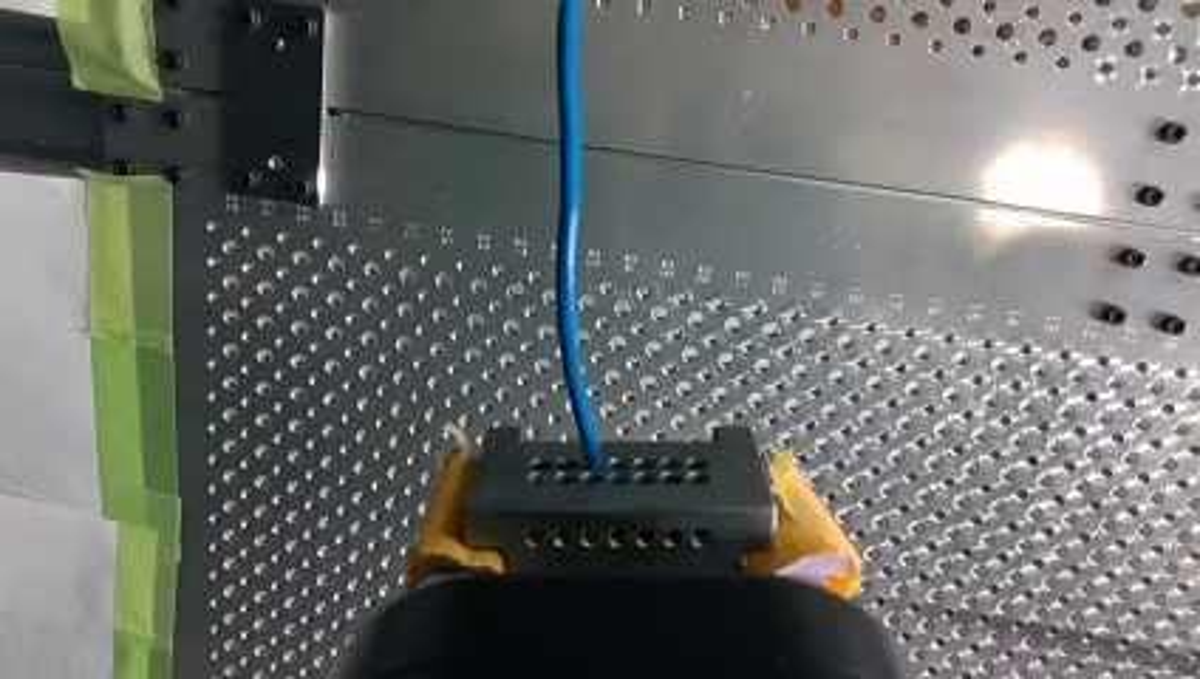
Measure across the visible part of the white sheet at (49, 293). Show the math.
Real span ~ 20.2 cm
Opposite edges: (49, 179), (49, 502)
Apparent span = 502 - 179 = 323 px
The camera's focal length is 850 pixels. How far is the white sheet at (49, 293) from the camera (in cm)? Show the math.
Depth = focal length * real span / apparent span = 850 * 20.2 / 323 = 53.2 cm
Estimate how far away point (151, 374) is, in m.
0.502
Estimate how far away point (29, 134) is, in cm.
47.4
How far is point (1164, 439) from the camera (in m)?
0.453
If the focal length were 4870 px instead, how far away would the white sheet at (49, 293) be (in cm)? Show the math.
Depth = focal length * real span / apparent span = 4870 * 20.2 / 323 = 304.6 cm
